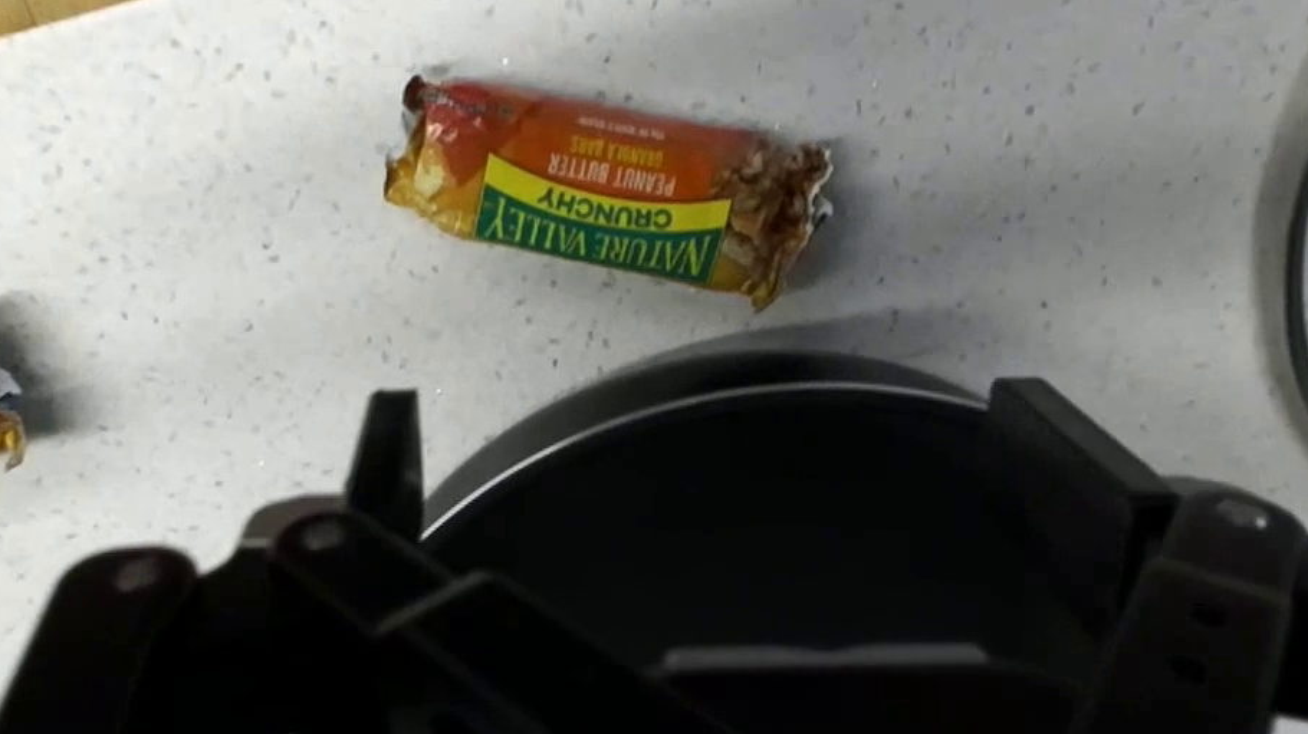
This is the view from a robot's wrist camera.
Could you tell me the width of the wrapper at 549,174?
=> 4.1 cm
What distance is the green-and-yellow label at 614,231 from the camera at?
=> 28.1 cm
How far into the scene is the wrapper at 549,174, counting from the camera?
=> 27.6 cm
So how long's the wrapper at 549,174?
=> 11.2 cm
